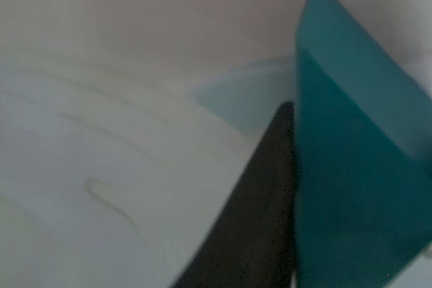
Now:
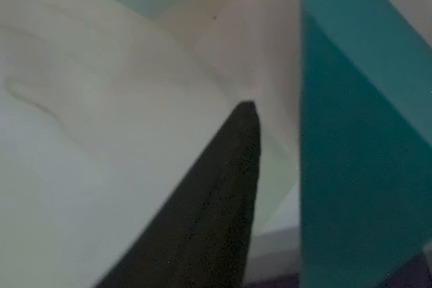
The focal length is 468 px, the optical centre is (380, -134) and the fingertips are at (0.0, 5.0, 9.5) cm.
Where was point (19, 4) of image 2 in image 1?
[118, 109]
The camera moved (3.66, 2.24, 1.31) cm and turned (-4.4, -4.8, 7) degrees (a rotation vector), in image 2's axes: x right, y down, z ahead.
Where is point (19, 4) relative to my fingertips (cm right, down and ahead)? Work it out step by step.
Match in image 1: (118, 109)
Lens distortion: small
With the camera's turn undone = (118, 109) rotated by (4.4, 4.8, -7) degrees = (202, 82)
Disparity in x = 202 − 19 = 183 px
Pixels from centre = 202 − 380 = -178 px
Depth = (focal length × move right − pixels from centre × move ahead) ÷ disparity = (468 × 3.66 − (-178) × 1.31) ÷ 183 = (1712.88 − (-233.18)) ÷ 183 = 1946.06 ÷ 183 = 10.6 cm
Right of the camera ≈ -8.2 cm
Down from the camera ≈ 2.9 cm
From the fingertips = (right, down, depth) − fingertips = (-8.2, 2.9, 10.6) − (0.0, 5.0, 9.5) = (-8.2, -2.1, 1.1) cm
Between the fingers? no
